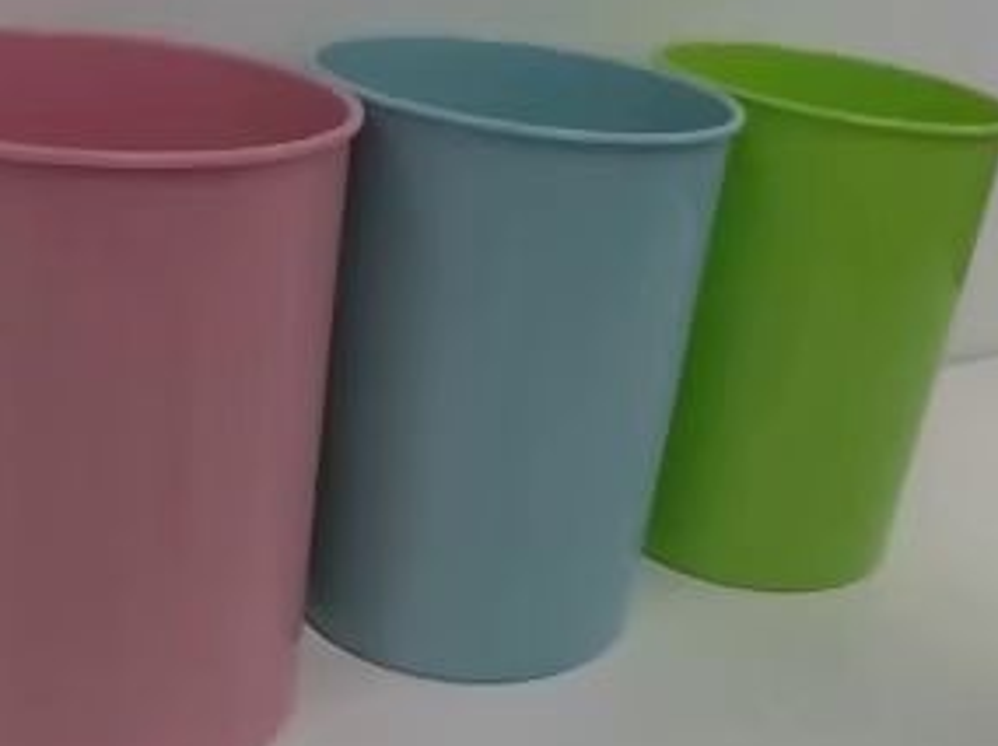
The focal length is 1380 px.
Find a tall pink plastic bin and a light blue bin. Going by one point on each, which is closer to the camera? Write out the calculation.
Tall pink plastic bin: at (82, 358), depth ≈ 38.0 cm
Light blue bin: at (520, 281), depth ≈ 47.1 cm
Depths: 38.0 < 47.1
Answer: tall pink plastic bin
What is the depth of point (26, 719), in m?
0.433
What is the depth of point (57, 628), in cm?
42.0
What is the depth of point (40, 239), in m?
0.360
